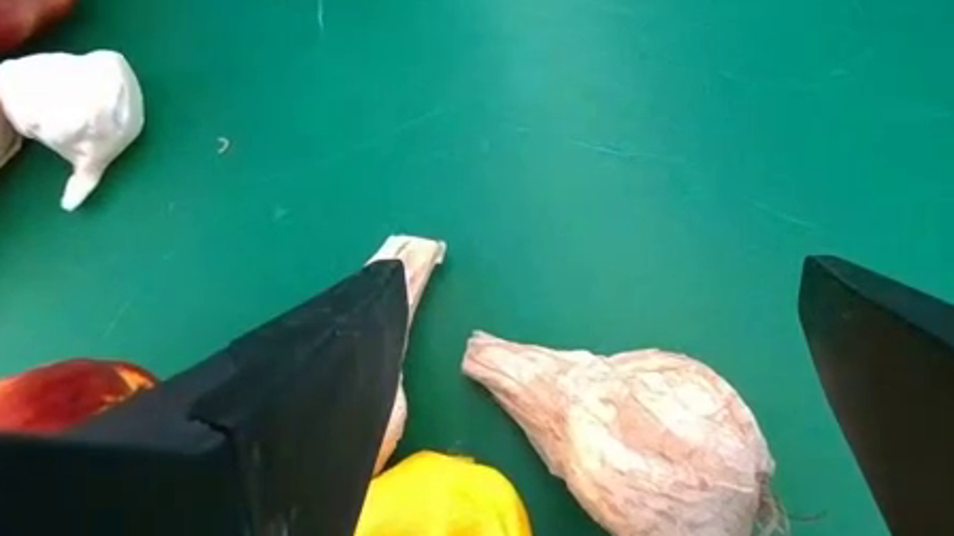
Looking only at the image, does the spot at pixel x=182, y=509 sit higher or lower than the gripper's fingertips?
In the image, the spot at pixel x=182, y=509 appears lower than the gripper's fingertips.
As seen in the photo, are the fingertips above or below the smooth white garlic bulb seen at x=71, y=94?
The fingertips appear below the smooth white garlic bulb seen at x=71, y=94 in the photo.
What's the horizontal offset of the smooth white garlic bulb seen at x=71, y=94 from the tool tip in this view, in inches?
Just about 5 inches left.
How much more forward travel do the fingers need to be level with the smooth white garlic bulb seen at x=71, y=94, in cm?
Around 8 centimeters to go.
